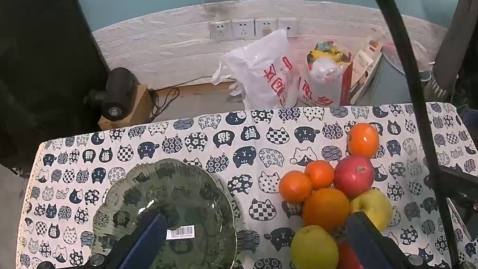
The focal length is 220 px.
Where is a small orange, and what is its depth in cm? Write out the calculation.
Pixel: (321, 173)
Endpoints: (310, 179), (333, 167)
Size in the image = √((333 - 310)² + (179 - 167)²) = 26 px
Actual size ≈ 4.0 cm
Depth = focal length · actual size / size in the image = 220 · 4.0 / 26 = 33.8 cm
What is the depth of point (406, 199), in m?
0.338
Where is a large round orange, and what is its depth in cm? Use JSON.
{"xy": [364, 137], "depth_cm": 33.9}
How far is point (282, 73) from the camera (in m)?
0.773
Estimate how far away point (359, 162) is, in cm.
31.7
